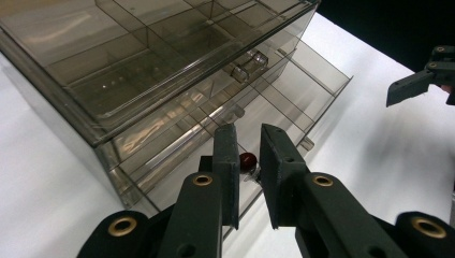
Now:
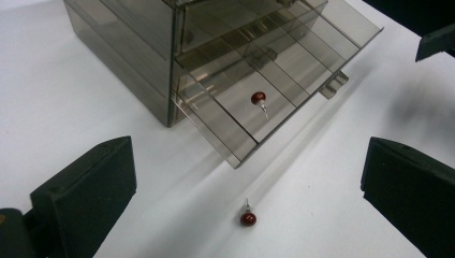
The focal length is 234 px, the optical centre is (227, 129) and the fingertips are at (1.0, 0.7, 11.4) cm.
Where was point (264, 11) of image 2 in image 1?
[218, 88]
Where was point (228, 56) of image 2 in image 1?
[184, 135]
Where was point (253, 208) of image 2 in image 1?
out of view
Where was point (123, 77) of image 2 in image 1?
[79, 157]
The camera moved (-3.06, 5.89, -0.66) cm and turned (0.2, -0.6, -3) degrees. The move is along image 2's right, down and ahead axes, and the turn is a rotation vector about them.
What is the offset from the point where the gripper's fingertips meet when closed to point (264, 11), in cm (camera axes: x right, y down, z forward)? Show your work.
Same point in image 1: (218, 88)
Lens distortion: small
Without the rotation = (218, 88) rotated by (-0.2, 0.6, 3) degrees = (223, 89)
Shift in y = 89 - 11 = 78 px
Pixels from centre = 89 - 129 = -40 px
Depth = (focal length * move down - pixels from centre * move ahead) / shift = (234 * 5.89 - (-40) * (-0.66)) / 78 = (1378.26 - 26.4) / 78 = 1351.86 / 78 = 17.3 cm
Right of the camera = (x - centre x) * depth / focal length = (264 - 227) * 17.3 / 234 = 2.7 cm
Down from the camera = (y - centre y) * depth / focal length = (11 - 129) * 17.3 / 234 = -8.7 cm
Offset = (right, down, depth) - fingertips = (2.7, -8.7, 17.3) - (1.0, 0.7, 11.4) = (1.7, -9.4, 5.9) cm
Would closing now pinch that exact spot? no
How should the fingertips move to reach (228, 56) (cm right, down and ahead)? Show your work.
Same point in image 1: (184, 135)
Lens distortion: small
Without the rotation = (184, 135) rotated by (-0.2, 0.6, 3) degrees = (186, 134)
Shift in y = 134 - 56 = 78 px
Pixels from centre = 134 - 129 = 5 px
Depth = (focal length * move down - pixels from centre * move ahead) / shift = (234 * 5.89 - 5 * (-0.66)) / 78 = (1378.26 - (-3.3)) / 78 = 1381.56 / 78 = 17.7 cm
Right of the camera = (x - centre x) * depth / focal length = (228 - 227) * 17.7 / 234 = 0.1 cm
Down from the camera = (y - centre y) * depth / focal length = (56 - 129) * 17.7 / 234 = -5.5 cm
Offset = (right, down, depth) - fingertips = (0.1, -5.5, 17.7) - (1.0, 0.7, 11.4) = (-0.9, -6.2, 6.3) cm
Would closing now pinch that exact spot? no
